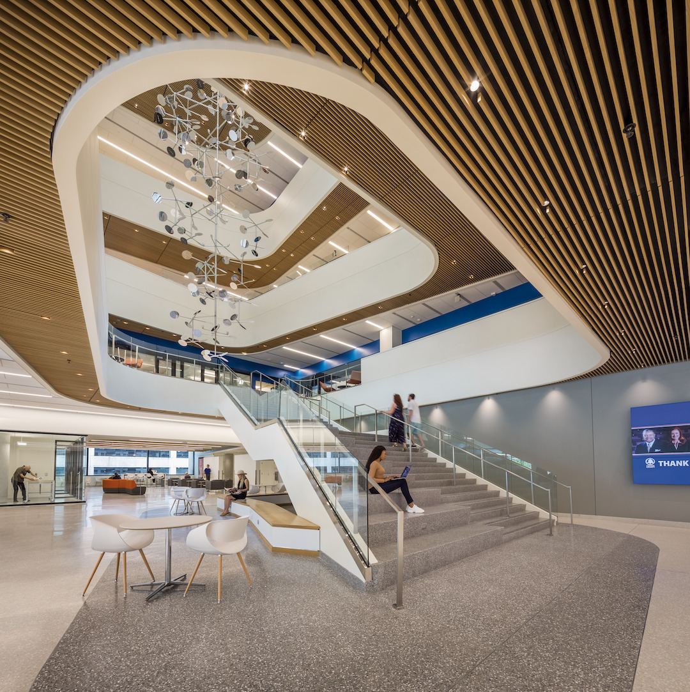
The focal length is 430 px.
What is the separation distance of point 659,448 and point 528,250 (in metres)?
6.89

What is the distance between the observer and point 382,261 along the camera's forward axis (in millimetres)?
14086

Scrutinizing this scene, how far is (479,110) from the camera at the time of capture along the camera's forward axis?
3174 millimetres

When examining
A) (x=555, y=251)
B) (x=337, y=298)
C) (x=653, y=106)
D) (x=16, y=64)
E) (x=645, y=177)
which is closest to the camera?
(x=16, y=64)

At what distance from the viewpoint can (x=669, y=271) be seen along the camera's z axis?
221 inches

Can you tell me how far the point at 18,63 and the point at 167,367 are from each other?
1313 centimetres

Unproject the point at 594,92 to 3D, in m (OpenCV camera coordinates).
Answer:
(1.73, -1.76, 3.00)

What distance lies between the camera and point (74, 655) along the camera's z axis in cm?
305

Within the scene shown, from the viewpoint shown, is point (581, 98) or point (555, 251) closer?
point (581, 98)

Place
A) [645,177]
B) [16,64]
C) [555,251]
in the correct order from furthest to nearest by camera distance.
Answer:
[555,251]
[645,177]
[16,64]

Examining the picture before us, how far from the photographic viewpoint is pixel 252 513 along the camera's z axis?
885 cm

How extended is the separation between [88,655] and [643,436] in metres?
10.5

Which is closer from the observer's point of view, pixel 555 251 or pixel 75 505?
pixel 555 251

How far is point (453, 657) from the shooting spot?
302 centimetres

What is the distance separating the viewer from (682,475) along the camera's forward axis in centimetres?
887

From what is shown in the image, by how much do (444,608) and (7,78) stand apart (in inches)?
199

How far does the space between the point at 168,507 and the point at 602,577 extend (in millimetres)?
12955

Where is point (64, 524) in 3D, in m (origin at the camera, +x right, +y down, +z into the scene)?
(-6.50, 4.14, 10.05)

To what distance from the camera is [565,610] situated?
3930 millimetres

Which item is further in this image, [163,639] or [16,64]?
[163,639]

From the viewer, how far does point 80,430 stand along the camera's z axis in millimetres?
16219

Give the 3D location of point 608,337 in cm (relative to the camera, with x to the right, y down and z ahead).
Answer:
(481, -15, 791)

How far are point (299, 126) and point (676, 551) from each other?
27.9 ft
